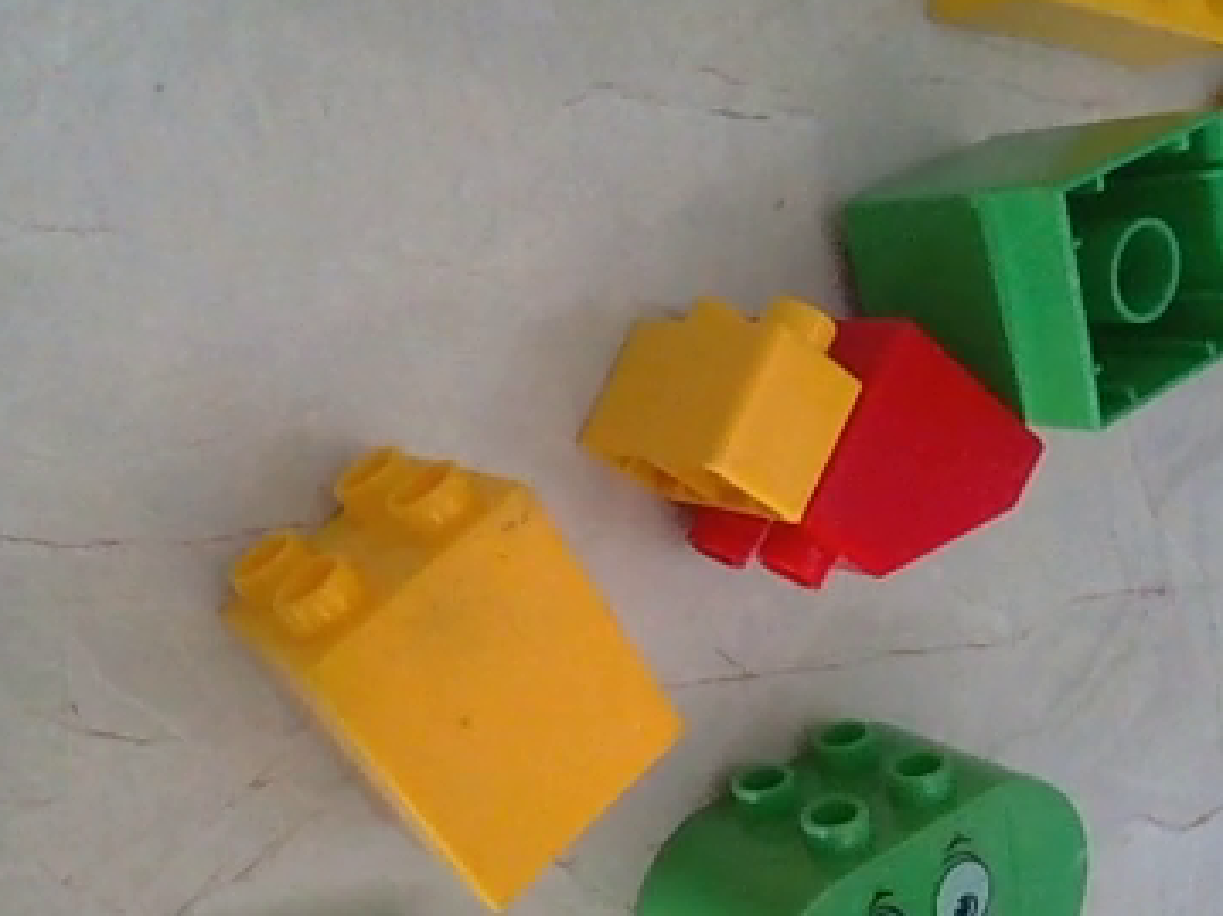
Looking from the camera, should the label 'the sloped brick at <461, 672> is on the left of the rounded brick at <853, 910>' be rejected?
A: yes
B: no

B: no

To list the rounded brick at <853, 910> ahead of the sloped brick at <461, 672> when naming things across the image from one edge to the other, which edge, left or right, do you begin at?
A: right
B: left

A: right

